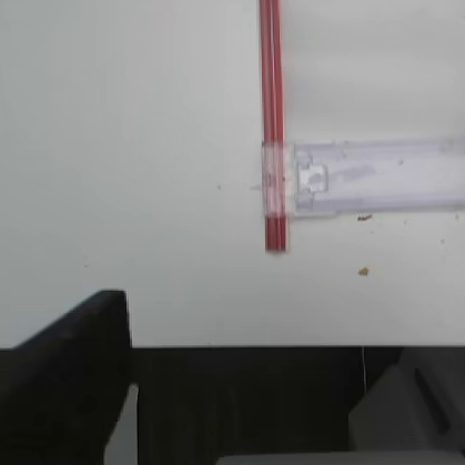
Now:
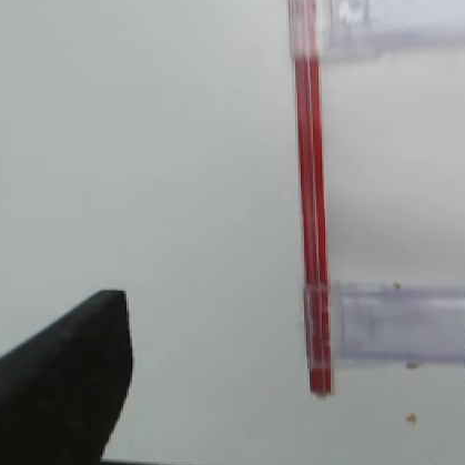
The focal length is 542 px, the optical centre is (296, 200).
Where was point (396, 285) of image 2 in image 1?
[346, 142]
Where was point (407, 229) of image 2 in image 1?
[355, 87]
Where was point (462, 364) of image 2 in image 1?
[409, 214]
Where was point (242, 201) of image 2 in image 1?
[209, 67]
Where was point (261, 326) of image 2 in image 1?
[220, 187]
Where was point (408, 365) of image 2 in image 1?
[360, 218]
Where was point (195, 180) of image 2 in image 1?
[167, 49]
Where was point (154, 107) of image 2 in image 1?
out of view
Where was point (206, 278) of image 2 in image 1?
[171, 141]
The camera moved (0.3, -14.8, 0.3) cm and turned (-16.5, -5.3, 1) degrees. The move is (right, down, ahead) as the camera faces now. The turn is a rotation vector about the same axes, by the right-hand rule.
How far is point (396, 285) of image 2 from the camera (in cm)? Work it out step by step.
Same point in image 1: (346, 142)
Lens distortion: small
With the camera's turn undone = (346, 142) rotated by (16.5, 5.3, -1) degrees = (401, -29)
Parallax in y = -29 - 285 = -314 px
Pixels from centre = -29 - 200 = -229 px
Depth = (focal length · move down - pixels from centre · move ahead) / parallax = (542 · (-14.8) - (-229) · 0.3) / (-314) = (-8021.6 - (-68.7)) / (-314) = -7952.9 / (-314) = 25.3 cm
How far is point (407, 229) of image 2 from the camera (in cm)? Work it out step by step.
Same point in image 1: (355, 87)
Lens distortion: small
With the camera's turn undone = (355, 87) rotated by (16.5, 5.3, -1) degrees = (413, -97)
Parallax in y = -97 - 229 = -326 px
Pixels from centre = -97 - 200 = -297 px
Depth = (focal length · move down - pixels from centre · move ahead) / parallax = (542 · (-14.8) - (-297) · 0.3) / (-326) = (-8021.6 - (-89.1)) / (-326) = -7932.5 / (-326) = 24.3 cm
